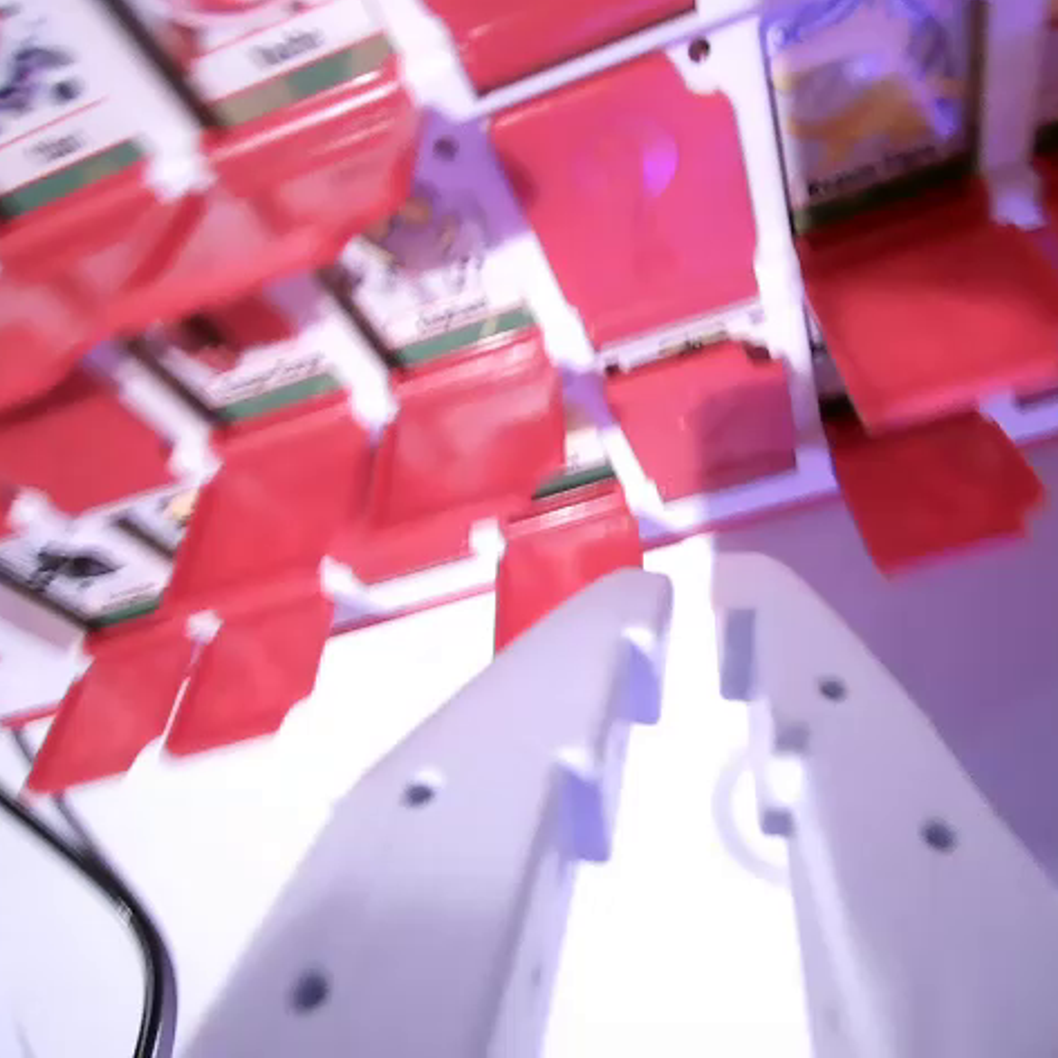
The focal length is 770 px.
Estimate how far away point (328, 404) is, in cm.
12.1
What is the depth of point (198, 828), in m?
0.188
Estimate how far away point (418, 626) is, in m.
0.174
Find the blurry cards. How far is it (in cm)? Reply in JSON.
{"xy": [857, 95], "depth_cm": 9.6}
